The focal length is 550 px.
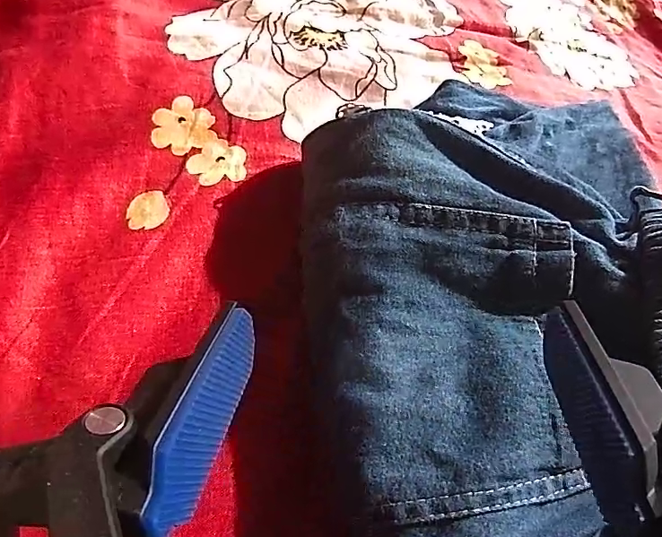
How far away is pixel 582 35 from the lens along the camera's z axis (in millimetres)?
349

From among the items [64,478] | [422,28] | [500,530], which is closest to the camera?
[64,478]

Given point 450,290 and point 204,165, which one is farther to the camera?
point 204,165

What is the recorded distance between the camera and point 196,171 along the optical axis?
0.210 meters

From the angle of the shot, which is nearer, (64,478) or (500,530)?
(64,478)

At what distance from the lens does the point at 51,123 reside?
0.205 meters

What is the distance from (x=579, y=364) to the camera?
91 millimetres

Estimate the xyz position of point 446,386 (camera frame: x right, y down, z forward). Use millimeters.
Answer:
(33, 35, 156)

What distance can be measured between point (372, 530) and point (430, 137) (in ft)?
0.431

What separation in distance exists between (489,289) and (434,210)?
3.1cm

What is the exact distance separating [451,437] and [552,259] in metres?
0.069

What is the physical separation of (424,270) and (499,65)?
0.601 ft

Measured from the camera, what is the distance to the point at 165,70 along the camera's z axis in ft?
0.751

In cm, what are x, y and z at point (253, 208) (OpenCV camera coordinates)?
(-3.0, -2.2, 20.9)

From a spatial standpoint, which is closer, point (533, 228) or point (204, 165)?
point (533, 228)

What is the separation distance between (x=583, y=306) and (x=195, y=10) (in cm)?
23.2

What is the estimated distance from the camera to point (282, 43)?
0.851ft

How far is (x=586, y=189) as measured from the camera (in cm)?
20.4

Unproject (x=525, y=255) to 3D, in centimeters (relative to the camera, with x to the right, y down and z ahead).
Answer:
(6.3, -0.3, 17.4)

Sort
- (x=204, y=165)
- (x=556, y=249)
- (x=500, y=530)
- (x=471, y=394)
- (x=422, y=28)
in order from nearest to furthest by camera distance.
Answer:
(x=500, y=530) < (x=471, y=394) < (x=556, y=249) < (x=204, y=165) < (x=422, y=28)

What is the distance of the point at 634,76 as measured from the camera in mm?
335

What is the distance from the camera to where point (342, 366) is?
0.521 ft

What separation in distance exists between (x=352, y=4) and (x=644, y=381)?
0.273 m
